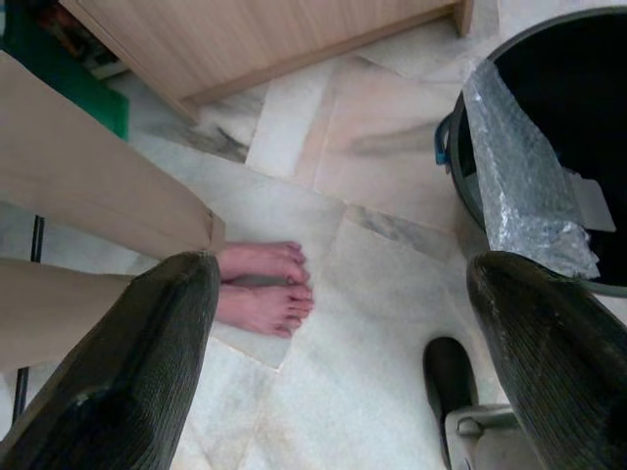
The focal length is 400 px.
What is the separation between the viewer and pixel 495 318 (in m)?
0.087

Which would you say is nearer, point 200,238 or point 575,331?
point 575,331

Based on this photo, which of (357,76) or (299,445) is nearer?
(299,445)

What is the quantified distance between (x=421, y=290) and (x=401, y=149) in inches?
10.08

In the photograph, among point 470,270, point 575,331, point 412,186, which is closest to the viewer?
point 575,331

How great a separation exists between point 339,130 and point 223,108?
0.851 ft

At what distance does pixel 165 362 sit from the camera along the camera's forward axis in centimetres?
6.7

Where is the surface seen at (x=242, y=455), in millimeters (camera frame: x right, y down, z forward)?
(-117, 359, 642)

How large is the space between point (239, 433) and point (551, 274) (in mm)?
678

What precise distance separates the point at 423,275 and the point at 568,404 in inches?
23.73

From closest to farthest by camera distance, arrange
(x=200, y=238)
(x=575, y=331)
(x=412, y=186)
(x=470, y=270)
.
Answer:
(x=575, y=331) < (x=470, y=270) < (x=200, y=238) < (x=412, y=186)

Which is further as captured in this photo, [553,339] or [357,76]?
[357,76]

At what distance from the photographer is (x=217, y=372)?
2.251 ft

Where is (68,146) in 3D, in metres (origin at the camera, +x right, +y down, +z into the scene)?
(-0.224, -0.080, 0.362)

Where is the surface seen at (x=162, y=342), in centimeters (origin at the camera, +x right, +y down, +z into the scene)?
(-2.5, 1.8, 6.6)

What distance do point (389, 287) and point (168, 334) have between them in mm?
611

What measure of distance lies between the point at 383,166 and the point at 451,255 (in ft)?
0.645

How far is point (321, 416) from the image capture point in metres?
0.629

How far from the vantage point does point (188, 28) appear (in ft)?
2.002

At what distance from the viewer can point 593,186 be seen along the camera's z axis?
0.588m

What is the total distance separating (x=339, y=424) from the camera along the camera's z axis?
62.0cm

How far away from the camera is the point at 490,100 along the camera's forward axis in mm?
393

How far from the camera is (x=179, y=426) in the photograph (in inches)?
3.12
